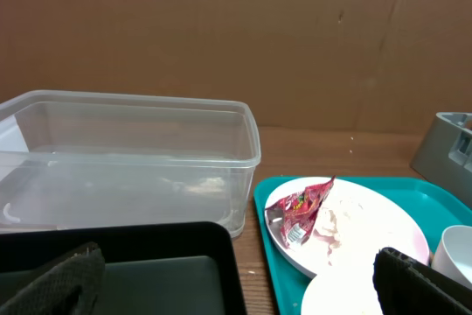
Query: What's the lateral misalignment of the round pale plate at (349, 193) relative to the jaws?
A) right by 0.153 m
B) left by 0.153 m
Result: A
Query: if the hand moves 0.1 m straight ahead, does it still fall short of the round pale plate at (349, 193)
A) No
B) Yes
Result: B
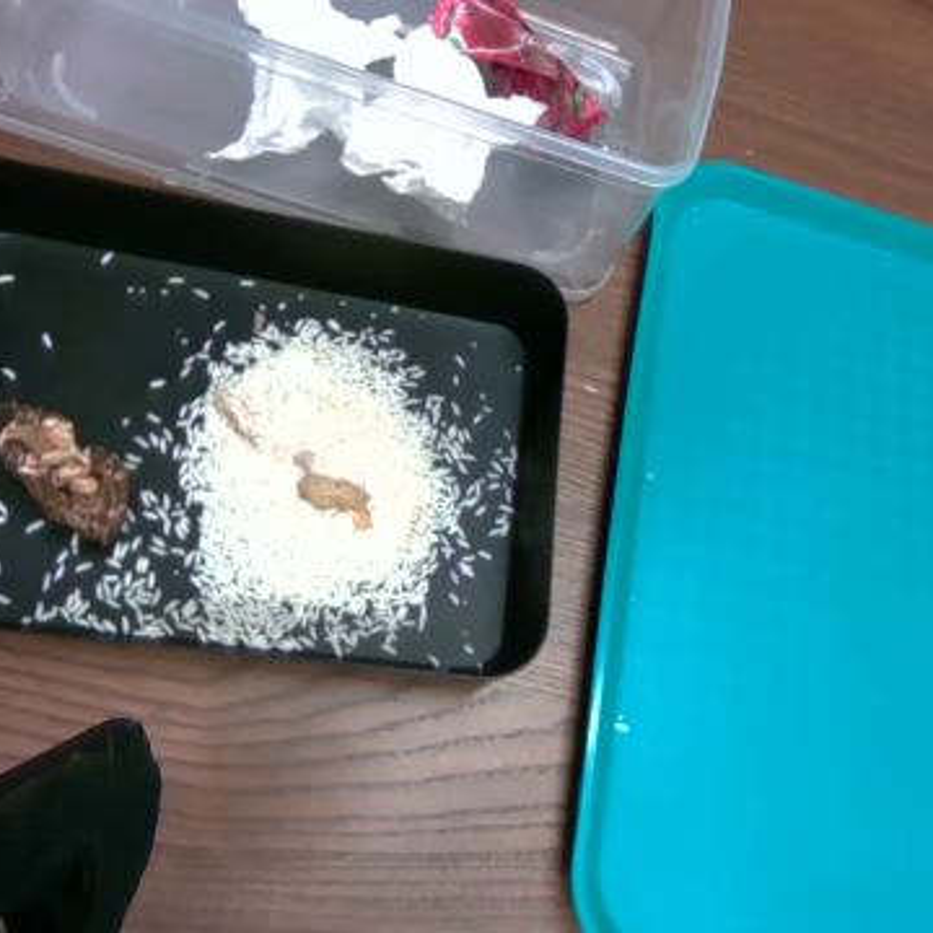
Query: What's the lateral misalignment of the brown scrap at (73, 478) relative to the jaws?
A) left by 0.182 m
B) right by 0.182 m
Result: A
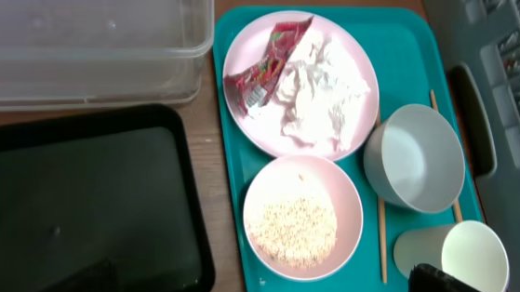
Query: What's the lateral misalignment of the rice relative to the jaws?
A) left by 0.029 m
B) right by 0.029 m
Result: B
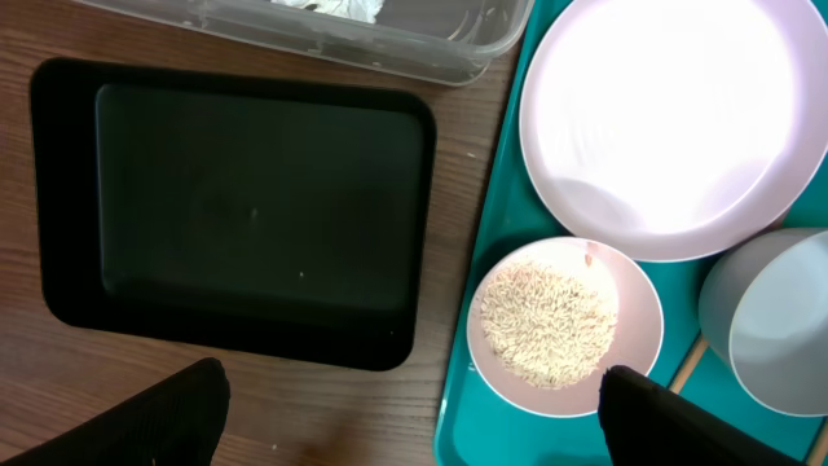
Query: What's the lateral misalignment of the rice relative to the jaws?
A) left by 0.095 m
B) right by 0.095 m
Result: B
